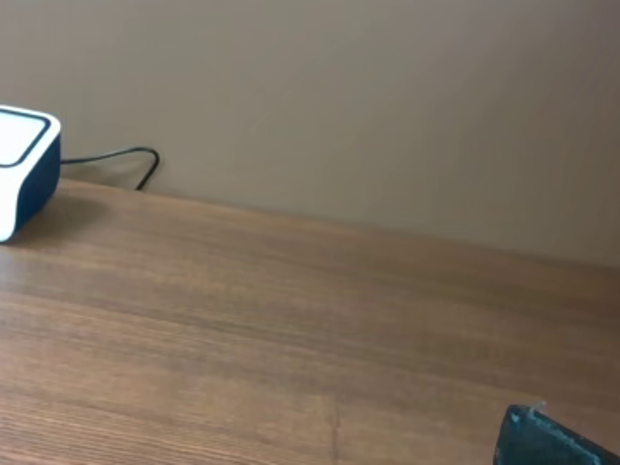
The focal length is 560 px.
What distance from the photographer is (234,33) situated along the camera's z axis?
1.837 feet

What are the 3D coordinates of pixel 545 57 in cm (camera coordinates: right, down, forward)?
(23.2, -17.6, 59.3)

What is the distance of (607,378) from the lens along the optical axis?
0.483 meters

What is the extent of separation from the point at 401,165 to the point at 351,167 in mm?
54

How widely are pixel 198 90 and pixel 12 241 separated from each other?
9.67 inches

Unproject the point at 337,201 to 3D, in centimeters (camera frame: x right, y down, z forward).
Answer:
(2.9, -3.5, 64.7)

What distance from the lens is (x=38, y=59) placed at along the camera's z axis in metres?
0.555

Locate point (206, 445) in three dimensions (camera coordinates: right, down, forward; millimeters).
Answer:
(-60, 123, 318)

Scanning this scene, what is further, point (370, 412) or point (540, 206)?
point (540, 206)

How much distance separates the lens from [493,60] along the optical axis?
1.938ft

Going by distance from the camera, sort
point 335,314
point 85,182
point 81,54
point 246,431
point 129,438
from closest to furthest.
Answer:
point 129,438
point 246,431
point 335,314
point 81,54
point 85,182

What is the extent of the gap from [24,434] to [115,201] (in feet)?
1.082

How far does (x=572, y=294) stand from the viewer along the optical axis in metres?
0.612

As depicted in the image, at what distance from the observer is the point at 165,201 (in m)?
0.608

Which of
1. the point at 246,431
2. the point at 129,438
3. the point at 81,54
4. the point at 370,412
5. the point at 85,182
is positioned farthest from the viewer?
the point at 85,182

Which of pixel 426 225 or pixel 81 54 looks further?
pixel 426 225

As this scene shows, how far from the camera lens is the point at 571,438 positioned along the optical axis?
0.084 metres

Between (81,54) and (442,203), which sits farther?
(442,203)

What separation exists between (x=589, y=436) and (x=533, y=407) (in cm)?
3.7

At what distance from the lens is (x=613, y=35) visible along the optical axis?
0.588 meters

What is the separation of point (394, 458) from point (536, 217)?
412 millimetres

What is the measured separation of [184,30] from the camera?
55.4cm

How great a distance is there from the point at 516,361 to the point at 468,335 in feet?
0.133
